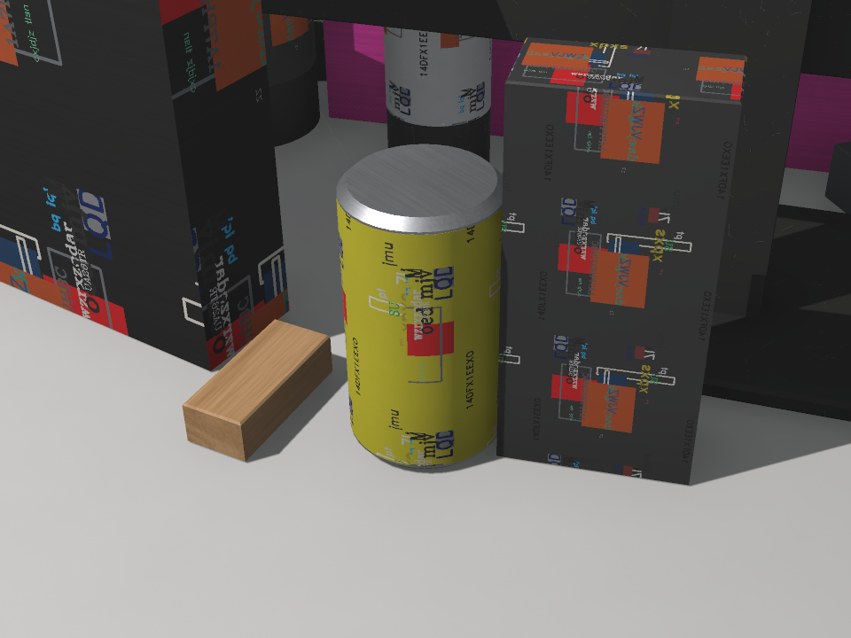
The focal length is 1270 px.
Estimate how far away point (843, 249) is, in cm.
65.1
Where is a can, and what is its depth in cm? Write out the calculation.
Location: (422, 302)
Opposite edges: (419, 144), (419, 468)
Size in the image = 468 − 144 = 324 px
Actual size ≈ 13.3 cm
Distance = focal length × actual size / size in the image = 1270 × 13.3 / 324 = 52.1 cm
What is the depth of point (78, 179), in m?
0.573
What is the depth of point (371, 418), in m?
0.523
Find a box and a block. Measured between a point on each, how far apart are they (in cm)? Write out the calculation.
Box: at (612, 251), depth ≈ 46.8 cm
Block: at (258, 390), depth ≈ 54.4 cm
Gap in the image plane ≈ 15.1 cm
Depth gap = 54.4 − 46.8 = 7.6 cm
Total distance = √(gap in the image plane² + depth gap²) = √(15.1² + 7.6²) = 16.9 cm
